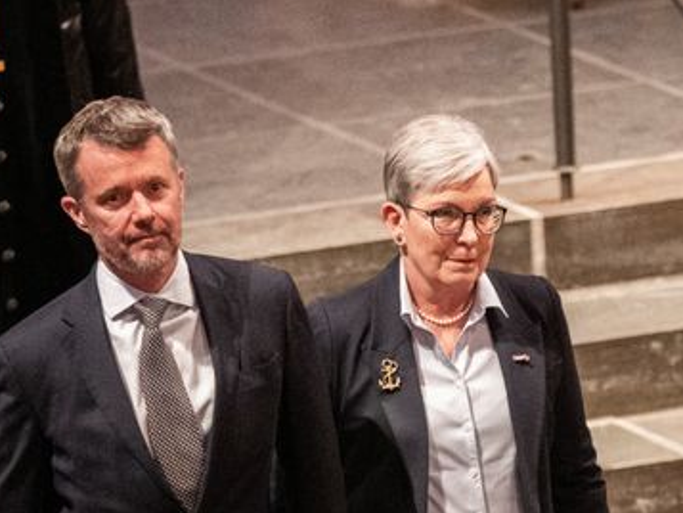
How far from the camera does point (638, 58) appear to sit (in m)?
18.1

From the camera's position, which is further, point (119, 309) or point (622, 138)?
point (622, 138)

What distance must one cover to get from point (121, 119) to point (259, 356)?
0.45 meters

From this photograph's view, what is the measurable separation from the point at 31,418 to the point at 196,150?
7.19 meters

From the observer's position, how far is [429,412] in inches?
390

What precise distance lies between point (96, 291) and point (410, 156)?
0.51 metres

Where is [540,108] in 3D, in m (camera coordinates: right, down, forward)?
(0.50, -0.37, 16.91)

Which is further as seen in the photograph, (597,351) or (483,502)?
(597,351)

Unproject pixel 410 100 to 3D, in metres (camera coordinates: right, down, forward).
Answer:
(0.18, -0.40, 17.26)

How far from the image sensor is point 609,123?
16802mm

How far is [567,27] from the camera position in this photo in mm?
15135

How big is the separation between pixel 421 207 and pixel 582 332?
500 centimetres

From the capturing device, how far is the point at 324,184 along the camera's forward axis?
15886mm

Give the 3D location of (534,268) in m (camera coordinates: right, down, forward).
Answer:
(0.43, 0.03, 15.08)

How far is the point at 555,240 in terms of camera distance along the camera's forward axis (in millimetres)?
15112

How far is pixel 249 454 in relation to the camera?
31.2 ft

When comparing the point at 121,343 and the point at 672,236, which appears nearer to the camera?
the point at 121,343

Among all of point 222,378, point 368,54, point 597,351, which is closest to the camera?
point 222,378

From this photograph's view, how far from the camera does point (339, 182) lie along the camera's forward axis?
52.2ft

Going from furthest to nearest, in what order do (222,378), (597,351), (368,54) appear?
(368,54), (597,351), (222,378)

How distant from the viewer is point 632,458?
14156mm

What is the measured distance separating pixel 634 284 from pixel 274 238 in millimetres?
959

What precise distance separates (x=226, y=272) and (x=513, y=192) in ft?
19.7
